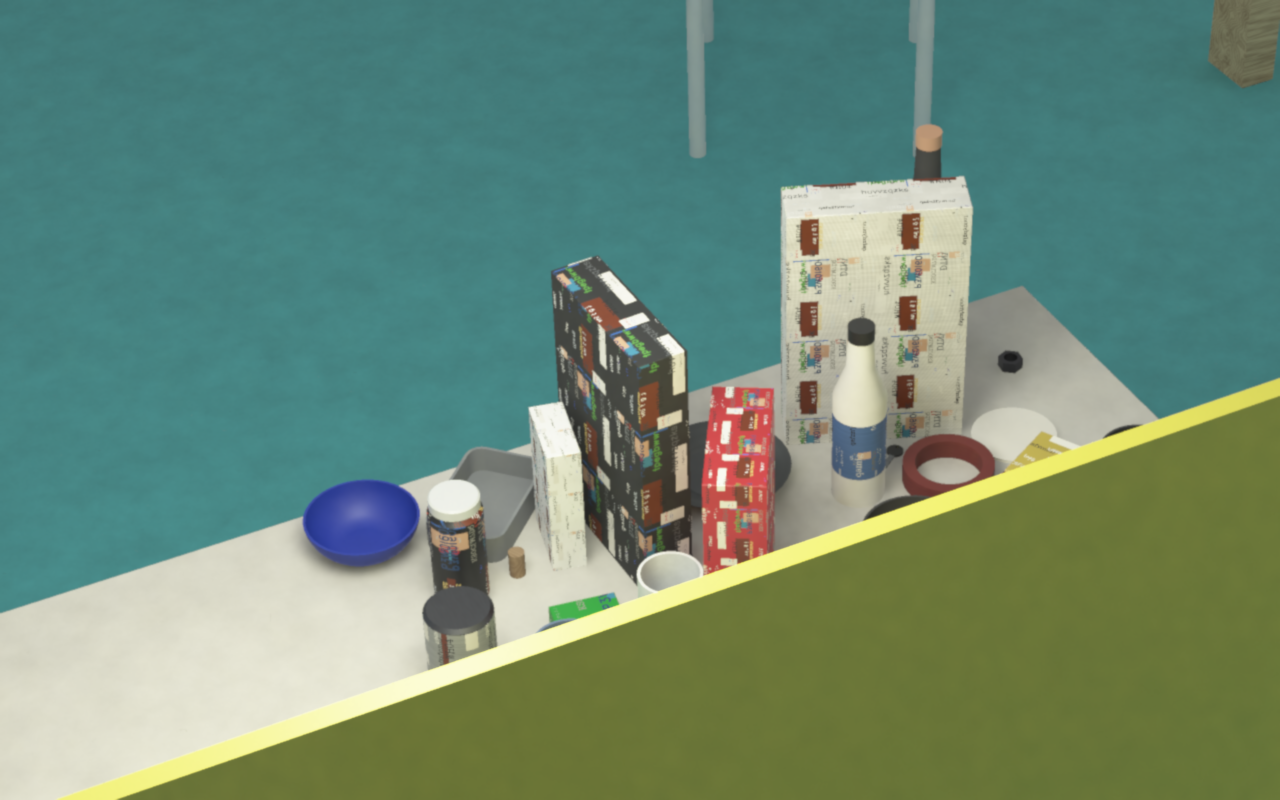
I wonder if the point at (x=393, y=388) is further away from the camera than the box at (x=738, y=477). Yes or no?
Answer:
yes
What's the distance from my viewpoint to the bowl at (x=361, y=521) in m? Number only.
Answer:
3.24
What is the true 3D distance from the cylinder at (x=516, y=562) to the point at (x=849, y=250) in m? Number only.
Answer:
0.50
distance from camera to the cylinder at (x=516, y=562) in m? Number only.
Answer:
3.15
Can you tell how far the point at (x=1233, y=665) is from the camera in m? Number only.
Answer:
2.64
